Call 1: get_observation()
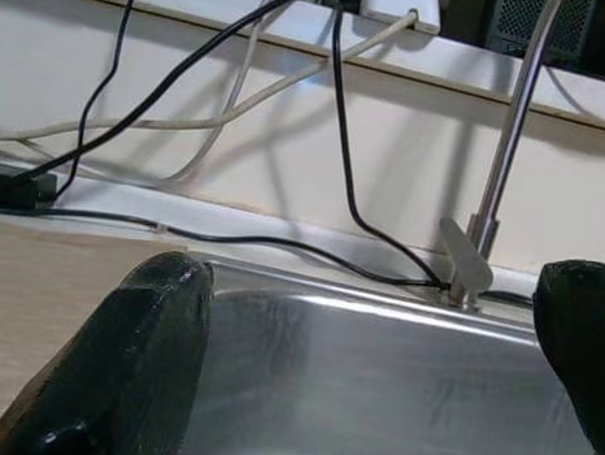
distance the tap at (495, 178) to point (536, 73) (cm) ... 9.4
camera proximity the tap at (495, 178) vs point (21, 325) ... point (21, 325)
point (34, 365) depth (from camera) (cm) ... 22.0
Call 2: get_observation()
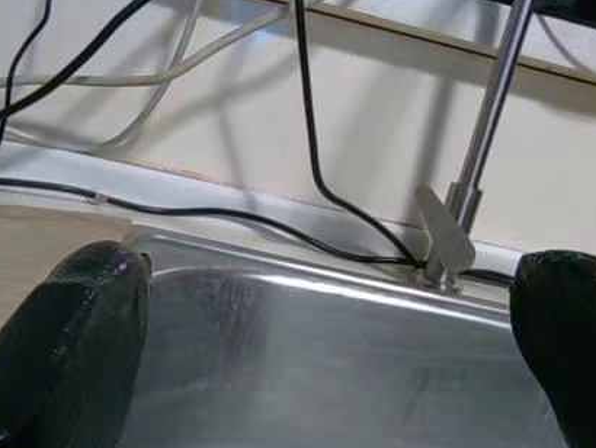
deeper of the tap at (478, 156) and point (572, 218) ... point (572, 218)
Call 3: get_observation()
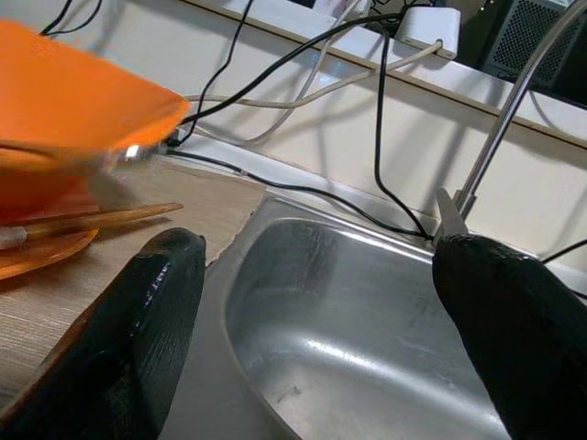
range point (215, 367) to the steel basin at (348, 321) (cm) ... 35.7
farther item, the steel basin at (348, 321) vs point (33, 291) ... steel basin at (348, 321)
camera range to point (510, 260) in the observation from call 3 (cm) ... 7.5
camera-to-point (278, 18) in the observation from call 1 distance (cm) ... 46.3
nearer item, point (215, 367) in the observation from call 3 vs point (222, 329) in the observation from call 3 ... point (215, 367) in the observation from call 3
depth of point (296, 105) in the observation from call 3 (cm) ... 44.8
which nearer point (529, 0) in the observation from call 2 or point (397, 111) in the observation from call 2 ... point (529, 0) in the observation from call 2
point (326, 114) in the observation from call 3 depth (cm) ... 52.6
